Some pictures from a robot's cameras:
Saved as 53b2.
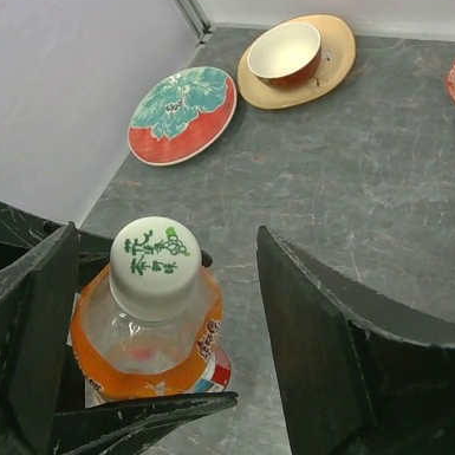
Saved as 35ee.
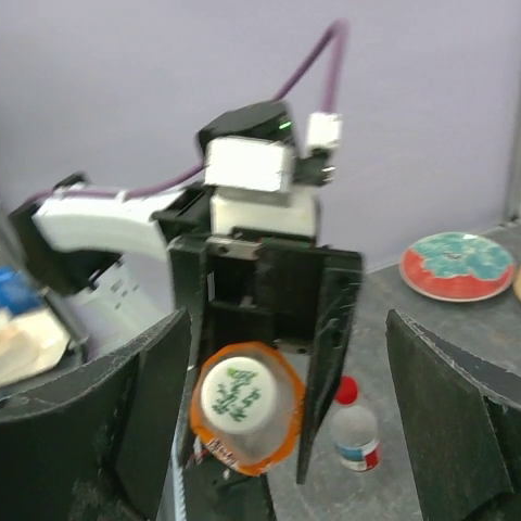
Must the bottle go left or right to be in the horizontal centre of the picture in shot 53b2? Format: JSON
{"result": "right"}

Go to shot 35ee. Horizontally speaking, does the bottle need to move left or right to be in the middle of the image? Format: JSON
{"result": "left"}

